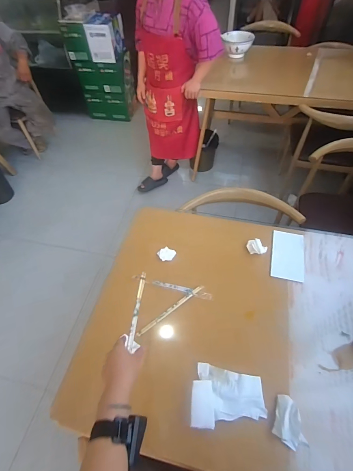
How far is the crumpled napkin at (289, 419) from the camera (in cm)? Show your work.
Edge pixels: (278, 394), (293, 451)
Real span ≈ 13.0 cm
Span in pixels = √((293 − 278)² + (451 − 394)²) = 59 px
Focal length ≈ 260 px
Distance = focal length × real span / span in pixels = 260 × 13.0 / 59 = 57.3 cm
